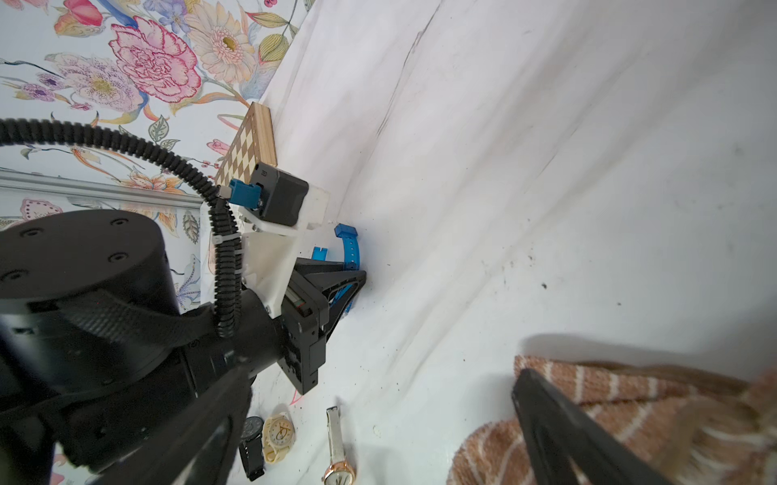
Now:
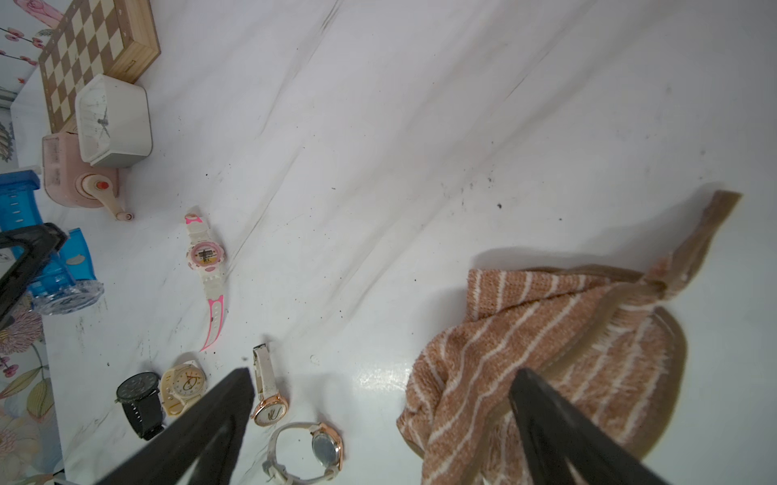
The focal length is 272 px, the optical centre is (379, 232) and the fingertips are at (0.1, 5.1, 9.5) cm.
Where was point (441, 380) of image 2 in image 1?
[482, 482]
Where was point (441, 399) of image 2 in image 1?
out of view
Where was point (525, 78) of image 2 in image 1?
[556, 155]
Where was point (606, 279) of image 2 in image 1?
[691, 388]
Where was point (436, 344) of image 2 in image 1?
[475, 438]
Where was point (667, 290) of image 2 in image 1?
[761, 420]
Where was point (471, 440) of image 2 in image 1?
out of view
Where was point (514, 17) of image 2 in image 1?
[538, 100]
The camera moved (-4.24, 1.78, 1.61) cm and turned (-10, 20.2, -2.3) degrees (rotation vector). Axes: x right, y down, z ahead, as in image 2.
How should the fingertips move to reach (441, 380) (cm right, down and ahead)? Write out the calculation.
Same point in image 1: (482, 482)
Lens distortion: small
Corrected for the turn = (482, 482) rotated by (10, -20.2, 2.3) degrees = (368, 397)
Disparity in x = 368 - 441 = -73 px
Pixels from centre = 368 - 379 = -11 px
Depth = (focal length · move right - pixels from centre · move ahead) / disparity = (272 · (-4.24) - (-11) · 1.61) / (-73) = (-1153.28 - (-17.71)) / (-73) = -1135.57 / (-73) = 15.6 cm
Right of the camera ≈ 3.6 cm
Down from the camera ≈ 8.0 cm
Offset = (right, down, depth) - fingertips = (3.6, 8.0, 15.6) - (0.1, 5.1, 9.5) = (3.5, 2.9, 6.1) cm
Is that point where the fingertips would close? no
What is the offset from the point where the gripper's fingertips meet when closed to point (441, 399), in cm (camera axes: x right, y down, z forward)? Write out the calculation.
Same point in image 1: out of view, so can't triangulate
Depth ≈ 15.0 cm
Right of the camera ≈ 3.4 cm
Down from the camera ≈ 8.6 cm
Offset = (right, down, depth) - fingertips = (3.4, 8.6, 15.0) - (0.1, 5.1, 9.5) = (3.3, 3.5, 5.5) cm
Is that point where the fingertips would close? no
